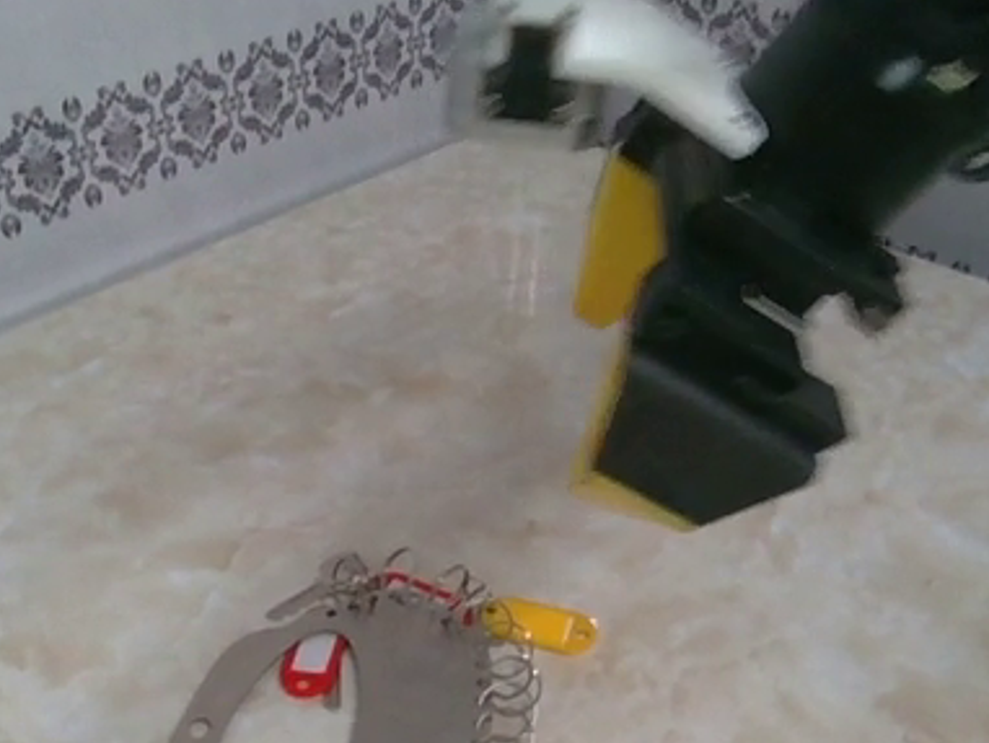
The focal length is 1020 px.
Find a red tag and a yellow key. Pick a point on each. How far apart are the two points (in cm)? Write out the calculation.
Red tag: pixel (311, 664), depth ≈ 41.7 cm
Yellow key: pixel (542, 627), depth ≈ 42.8 cm
Offset across the image ≈ 9.7 cm
Depth offset = 42.8 - 41.7 = 1.1 cm
Straight-line distance = √(offset across the image² + depth offset²) = √(9.7² + 1.1²) = 9.8 cm
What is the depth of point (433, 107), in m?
0.84
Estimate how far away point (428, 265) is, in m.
0.67
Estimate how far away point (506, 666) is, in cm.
41.7
